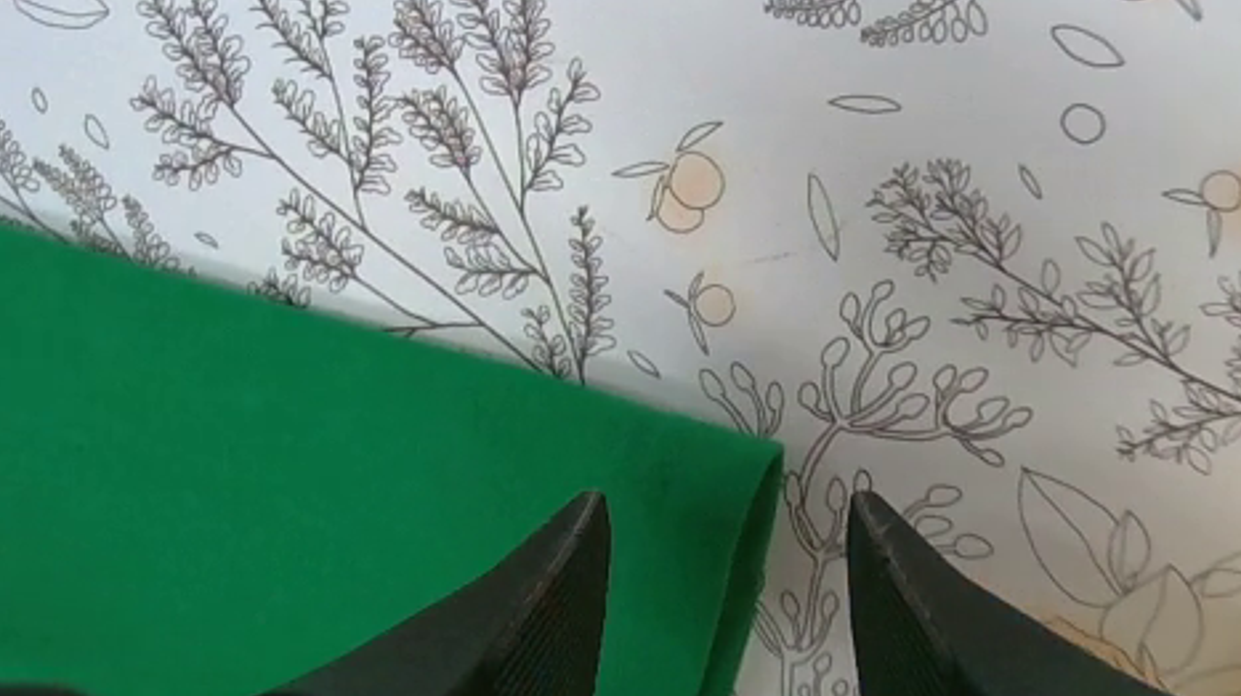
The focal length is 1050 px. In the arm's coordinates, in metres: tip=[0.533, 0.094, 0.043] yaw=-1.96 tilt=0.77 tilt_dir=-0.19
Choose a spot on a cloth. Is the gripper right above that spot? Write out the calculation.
Cloth: at (168, 490)
Spot straight below the gripper: (755, 479)
Gap right in the image: about -0.111 m
Gap up in the image: about -0.006 m
Image right, in the arm's axes = (cos(yaw), sin(yaw)) = (cos(-1.96), sin(-1.96)) = (-0.379, -0.925)
Image up, in the arm's axes = (-sin(yaw), cos(yaw)) = (0.925, -0.379)
Move = gap right * image right + gap up * image up = -0.111 * (-0.379, -0.925) + (-0.006) * (0.925, -0.379) = (0.037, 0.105) m
Target = tip + move = (0.533, 0.094) + (0.037, 0.105) = (0.570, 0.199) m
Length of the move = sqrt(0.037^2 + 0.105^2) = 0.111 m
Lined up (within 0.02 m)? 0.111 >= 0.02, so no
